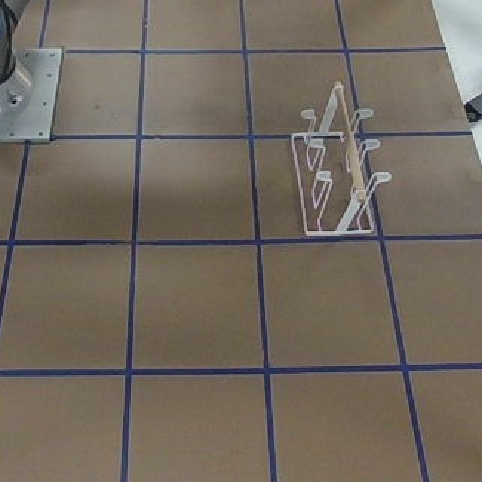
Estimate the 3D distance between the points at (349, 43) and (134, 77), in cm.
51.8
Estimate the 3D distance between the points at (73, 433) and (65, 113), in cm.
64.4
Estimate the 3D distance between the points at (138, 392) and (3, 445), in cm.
23.0
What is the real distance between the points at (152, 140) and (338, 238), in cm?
43.5
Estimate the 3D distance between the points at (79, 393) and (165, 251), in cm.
29.1
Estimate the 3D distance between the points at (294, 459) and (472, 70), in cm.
100.7
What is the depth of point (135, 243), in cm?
105.7
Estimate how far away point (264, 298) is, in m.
1.005
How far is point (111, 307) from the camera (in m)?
1.001
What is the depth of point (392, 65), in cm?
126.9
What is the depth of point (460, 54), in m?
1.384
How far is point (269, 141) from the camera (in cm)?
117.1
